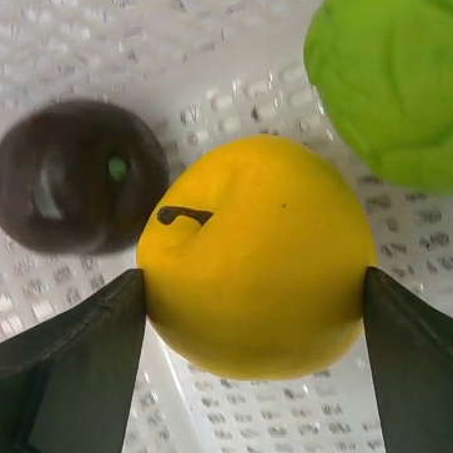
Q: To move the dark brown ball farther from the middle of the picture, which way would it have to go, right or left?
A: left
Q: Camera's-eye view: which sideways move, right or left, would carry the gripper clear of the dark brown ball?
A: right
